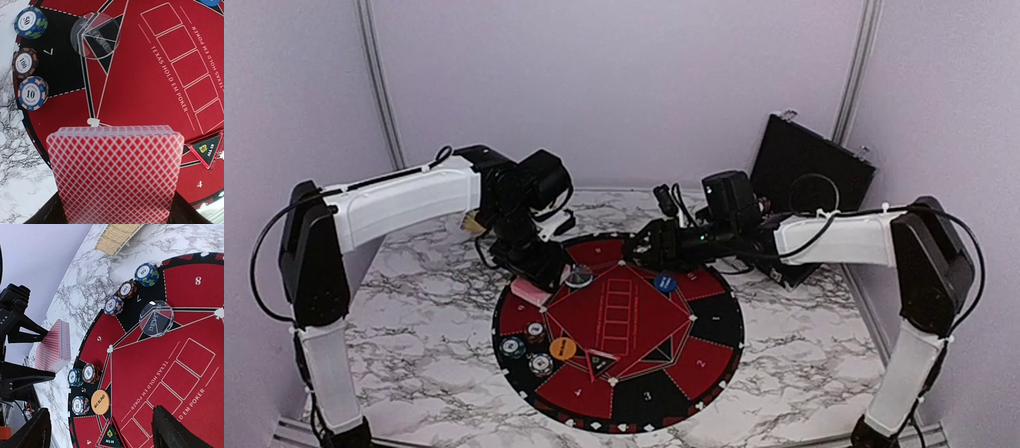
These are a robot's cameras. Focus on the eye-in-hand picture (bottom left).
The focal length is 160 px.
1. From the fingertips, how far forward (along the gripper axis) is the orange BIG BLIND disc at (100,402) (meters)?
0.139 meters
